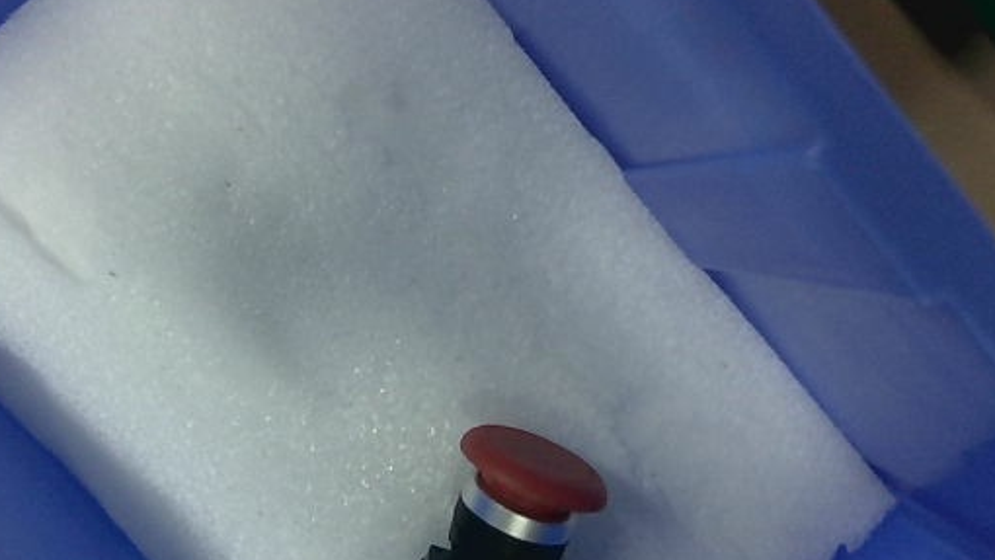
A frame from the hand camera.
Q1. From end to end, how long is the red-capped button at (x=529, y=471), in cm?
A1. 3.7 cm

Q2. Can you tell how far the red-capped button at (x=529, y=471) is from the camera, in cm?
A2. 21.7 cm

